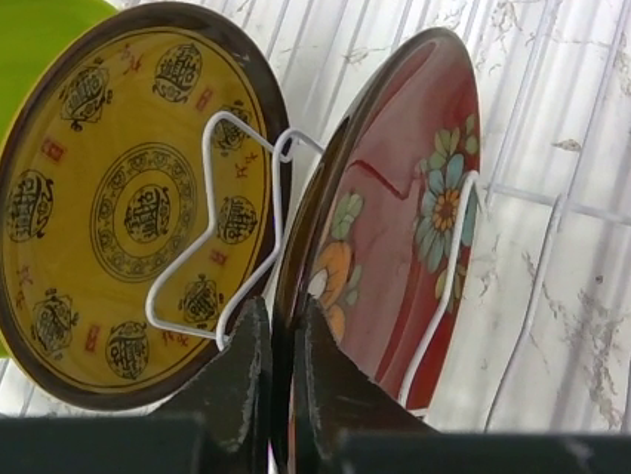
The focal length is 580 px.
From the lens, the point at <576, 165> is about 26.7 cm away.
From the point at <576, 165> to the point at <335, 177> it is 17.5 cm.
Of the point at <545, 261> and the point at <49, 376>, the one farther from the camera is the point at <545, 261>.
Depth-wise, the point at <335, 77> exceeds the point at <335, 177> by 16.2 cm.
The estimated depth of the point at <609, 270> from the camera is 25.7 cm.
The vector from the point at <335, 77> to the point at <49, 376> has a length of 19.6 cm.
